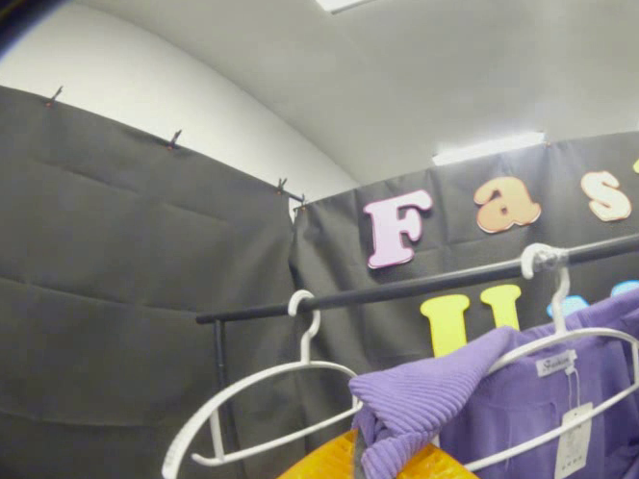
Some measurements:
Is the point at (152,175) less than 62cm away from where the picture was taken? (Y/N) N
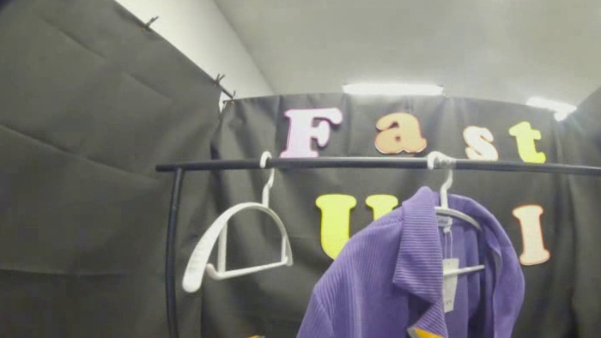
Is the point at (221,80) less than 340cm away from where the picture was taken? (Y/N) Y
